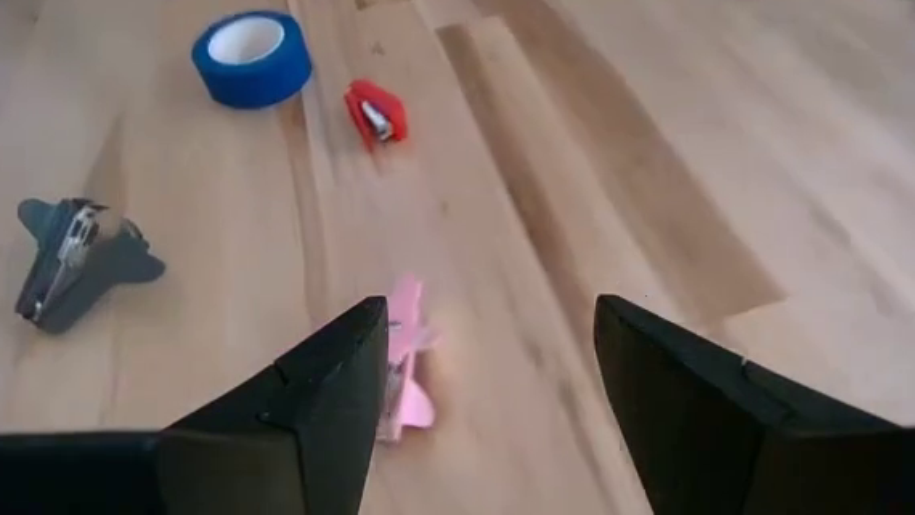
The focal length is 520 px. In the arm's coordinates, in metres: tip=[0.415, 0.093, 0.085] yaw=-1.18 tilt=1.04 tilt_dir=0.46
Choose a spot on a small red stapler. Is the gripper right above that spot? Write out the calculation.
Small red stapler: at (374, 113)
Where the gripper would land: (509, 442)
Error right in the picture ≈ -0.057 m
Error up in the picture ≈ 0.159 m
Picture right, in the arm's axes = (cos(yaw), sin(yaw)) = (cos(-1.18), sin(-1.18)) = (0.381, -0.925)
Picture up, in the arm's axes = (-sin(yaw), cos(yaw)) = (0.925, 0.381)
Move = error right * picture right + error up * picture up = -0.057 * (0.381, -0.925) + 0.159 * (0.925, 0.381) = (0.125, 0.113) m
Target = tip + move = (0.415, 0.093) + (0.125, 0.113) = (0.540, 0.206) m
Length of the move = sqrt(0.125^2 + 0.113^2) = 0.169 m
Lined up (within 0.02 m)? 0.169 >= 0.02, so no
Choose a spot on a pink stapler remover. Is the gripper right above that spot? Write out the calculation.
Pink stapler remover: at (403, 364)
Where the gripper would land: (509, 442)
Error right in the picture ≈ -0.037 m
Error up in the picture ≈ 0.027 m
Picture right, in the arm's axes = (cos(yaw), sin(yaw)) = (cos(-1.18), sin(-1.18)) = (0.381, -0.925)
Picture up, in the arm's axes = (-sin(yaw), cos(yaw)) = (0.925, 0.381)
Move = error right * picture right + error up * picture up = -0.037 * (0.381, -0.925) + 0.027 * (0.925, 0.381) = (0.011, 0.045) m
Target = tip + move = (0.415, 0.093) + (0.011, 0.045) = (0.426, 0.138) m
Length of the move = sqrt(0.011^2 + 0.045^2) = 0.046 m
Lined up (within 0.02 m)? 0.046 >= 0.02, so no
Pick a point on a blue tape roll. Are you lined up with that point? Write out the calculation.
Blue tape roll: at (252, 58)
Where the gripper would land: (509, 442)
Error right in the picture ≈ -0.131 m
Error up in the picture ≈ 0.205 m
Picture right, in the arm's axes = (cos(yaw), sin(yaw)) = (cos(-1.18), sin(-1.18)) = (0.381, -0.925)
Picture up, in the arm's axes = (-sin(yaw), cos(yaw)) = (0.925, 0.381)
Move = error right * picture right + error up * picture up = -0.131 * (0.381, -0.925) + 0.205 * (0.925, 0.381) = (0.140, 0.199) m
Target = tip + move = (0.415, 0.093) + (0.140, 0.199) = (0.555, 0.292) m
Length of the move = sqrt(0.140^2 + 0.199^2) = 0.243 m
Lined up (within 0.02 m)? 0.243 >= 0.02, so no
